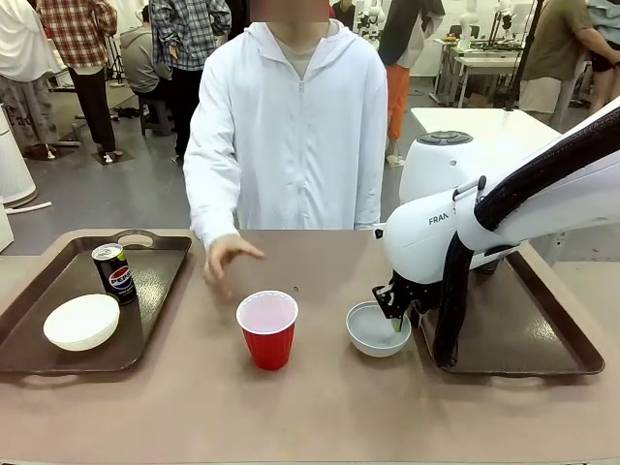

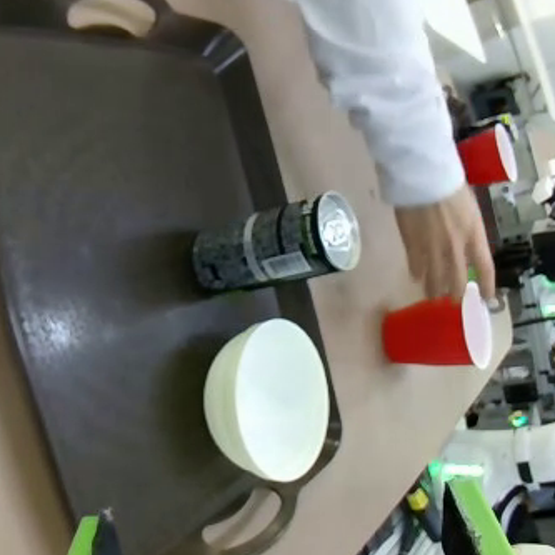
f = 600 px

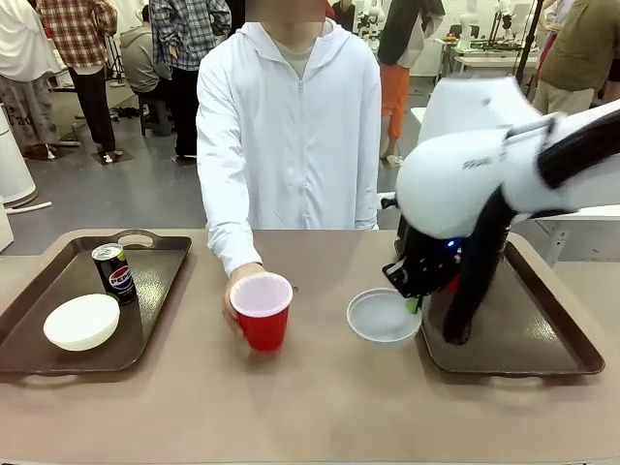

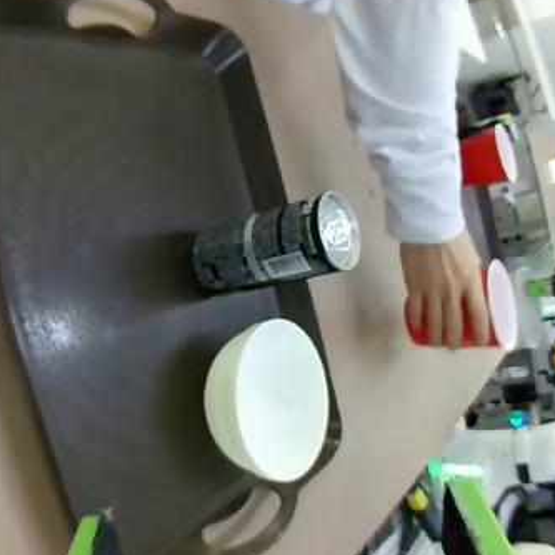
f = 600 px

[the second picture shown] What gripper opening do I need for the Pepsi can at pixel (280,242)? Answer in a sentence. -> A grasp on the Pepsi can at pixel (280,242) requires a jaw opening of about 1.9 inches.
